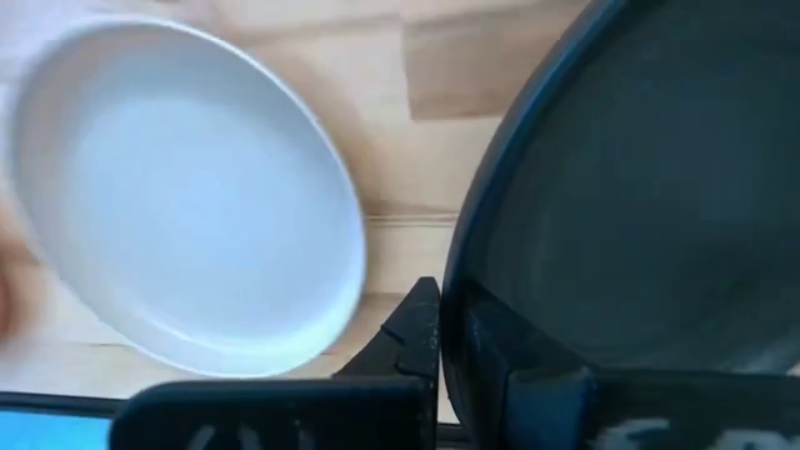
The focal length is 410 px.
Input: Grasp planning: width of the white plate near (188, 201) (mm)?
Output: That'd be about 185mm.
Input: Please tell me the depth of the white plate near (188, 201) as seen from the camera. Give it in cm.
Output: Around 21.3cm.
